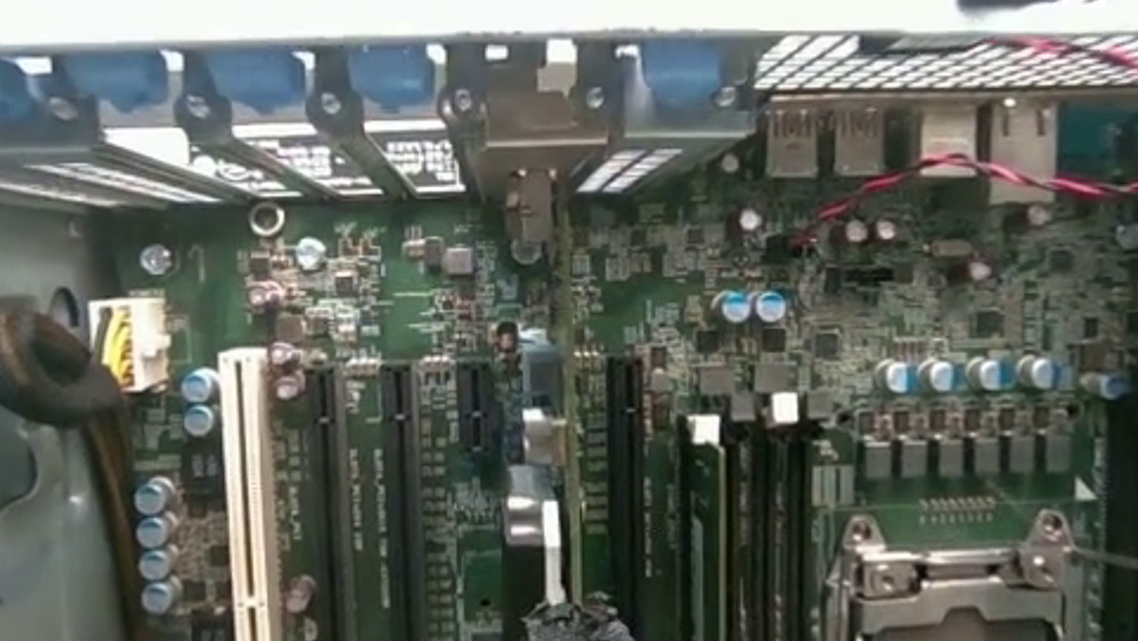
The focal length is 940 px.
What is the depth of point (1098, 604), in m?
0.269
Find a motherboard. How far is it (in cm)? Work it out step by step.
Location: (781, 405)
Edge pixels: (136, 431), (1104, 460)
Apparent size = √((1104 - 136)² + (460 - 431)²) = 968 px
True size ≈ 27.3 cm
Distance from the camera = focal length · true size / apparent size = 940 · 27.3 / 968 = 26.5 cm
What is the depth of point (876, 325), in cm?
26.0
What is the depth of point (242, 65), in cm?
12.9
